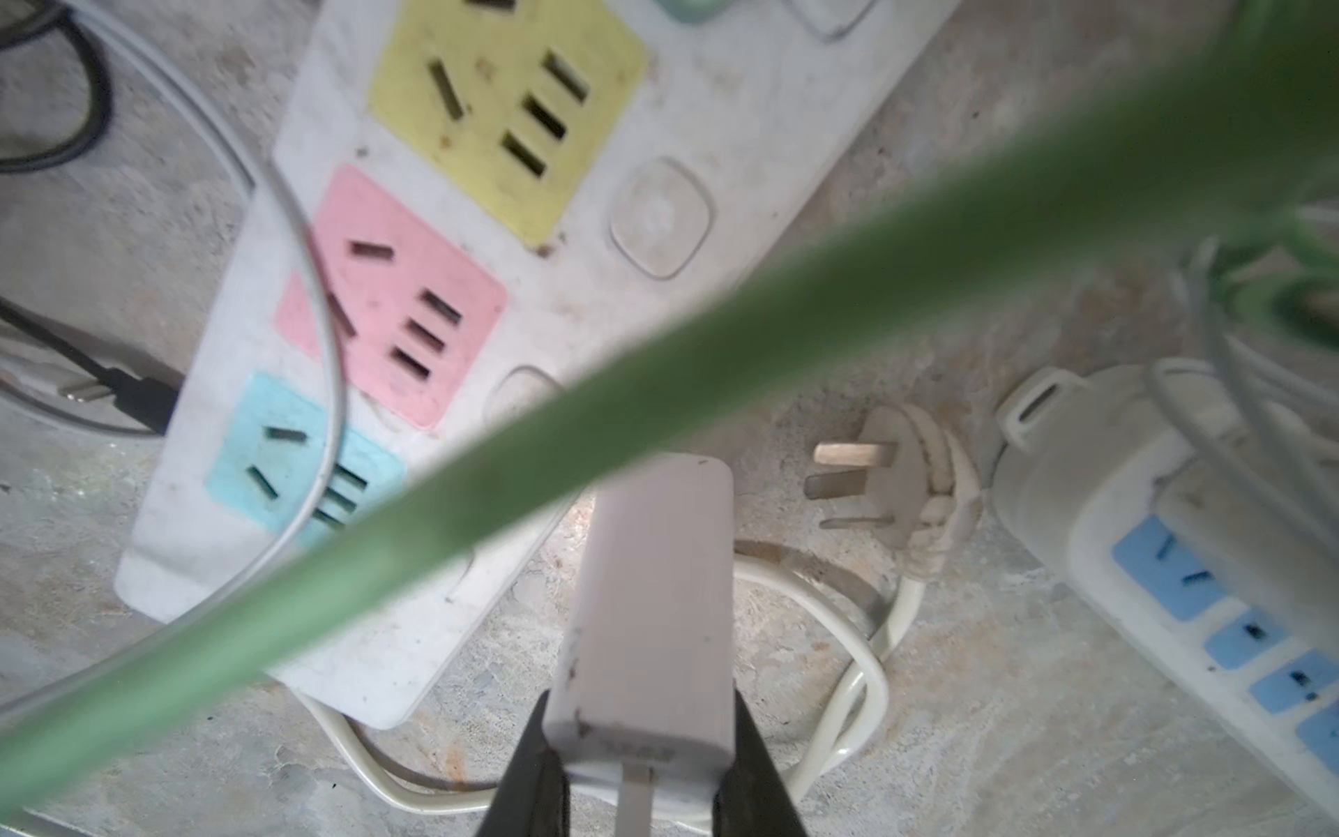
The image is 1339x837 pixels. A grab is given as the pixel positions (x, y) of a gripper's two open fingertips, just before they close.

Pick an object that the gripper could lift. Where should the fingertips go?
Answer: [[819, 527], [981, 413]]

